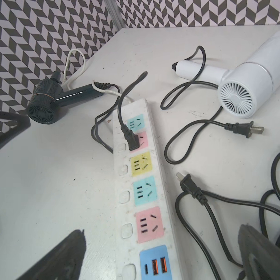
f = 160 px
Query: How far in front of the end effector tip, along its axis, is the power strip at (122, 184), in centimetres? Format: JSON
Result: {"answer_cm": 12.3}
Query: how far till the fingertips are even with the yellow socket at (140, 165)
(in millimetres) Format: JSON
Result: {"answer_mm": 141}
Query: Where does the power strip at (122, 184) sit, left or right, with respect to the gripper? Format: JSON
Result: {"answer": "left"}
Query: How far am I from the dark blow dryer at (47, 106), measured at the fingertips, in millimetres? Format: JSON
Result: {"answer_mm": 439}
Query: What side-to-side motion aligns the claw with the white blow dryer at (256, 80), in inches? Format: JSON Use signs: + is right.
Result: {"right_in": 5.4}
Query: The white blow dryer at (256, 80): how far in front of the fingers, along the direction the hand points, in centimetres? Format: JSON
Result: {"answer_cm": 17.0}
